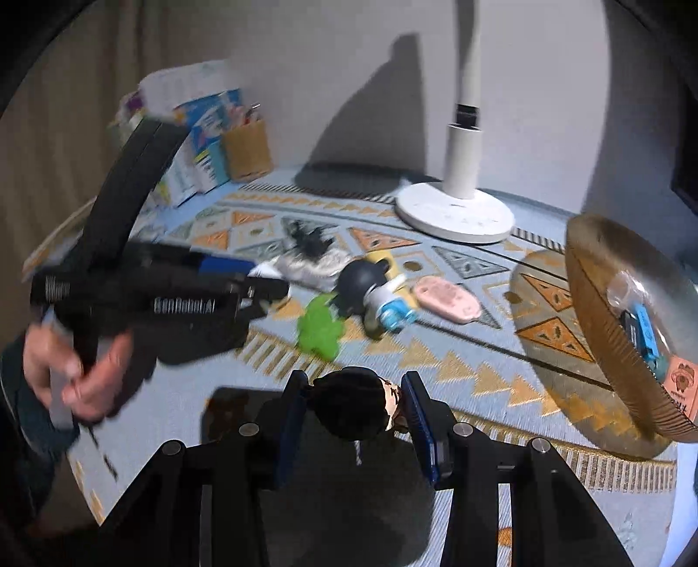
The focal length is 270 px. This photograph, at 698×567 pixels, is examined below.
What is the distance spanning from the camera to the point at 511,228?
26.7cm

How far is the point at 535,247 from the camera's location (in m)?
0.267

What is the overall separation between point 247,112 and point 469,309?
513 mm

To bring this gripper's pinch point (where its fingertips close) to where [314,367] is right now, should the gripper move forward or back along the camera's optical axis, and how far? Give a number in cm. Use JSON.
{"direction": "forward", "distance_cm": 4.8}

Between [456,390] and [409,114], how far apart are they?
1.296 feet

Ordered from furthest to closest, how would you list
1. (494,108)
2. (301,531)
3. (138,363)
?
1. (494,108)
2. (138,363)
3. (301,531)

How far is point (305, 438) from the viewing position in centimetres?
14.3

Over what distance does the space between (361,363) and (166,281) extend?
129 mm

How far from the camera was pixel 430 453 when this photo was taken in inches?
2.74

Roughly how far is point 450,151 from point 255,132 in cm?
36.5

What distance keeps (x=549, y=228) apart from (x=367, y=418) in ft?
1.234

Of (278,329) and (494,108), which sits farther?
(494,108)

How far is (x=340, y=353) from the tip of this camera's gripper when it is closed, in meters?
0.056

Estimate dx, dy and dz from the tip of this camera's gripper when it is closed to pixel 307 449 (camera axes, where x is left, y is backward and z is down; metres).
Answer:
(0.026, -0.009, 0.043)

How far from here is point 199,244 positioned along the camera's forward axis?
12.27 inches

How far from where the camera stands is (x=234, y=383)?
0.170m

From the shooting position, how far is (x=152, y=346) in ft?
0.637

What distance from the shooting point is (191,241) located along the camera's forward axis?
0.319 m

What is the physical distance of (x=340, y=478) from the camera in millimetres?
126

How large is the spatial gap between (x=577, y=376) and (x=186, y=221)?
54.0cm

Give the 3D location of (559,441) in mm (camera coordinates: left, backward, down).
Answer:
(-135, -120, 86)

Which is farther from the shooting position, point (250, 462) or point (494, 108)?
point (494, 108)

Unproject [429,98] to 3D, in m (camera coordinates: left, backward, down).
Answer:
(-0.116, -0.298, -0.315)

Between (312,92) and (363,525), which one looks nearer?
(363,525)

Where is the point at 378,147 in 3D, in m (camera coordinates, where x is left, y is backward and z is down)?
(-0.045, -0.398, -0.275)

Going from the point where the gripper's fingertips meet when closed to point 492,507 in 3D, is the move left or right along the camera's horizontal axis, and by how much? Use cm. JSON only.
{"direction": "right", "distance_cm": 3.2}

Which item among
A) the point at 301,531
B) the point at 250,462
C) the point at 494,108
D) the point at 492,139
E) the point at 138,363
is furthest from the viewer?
the point at 492,139
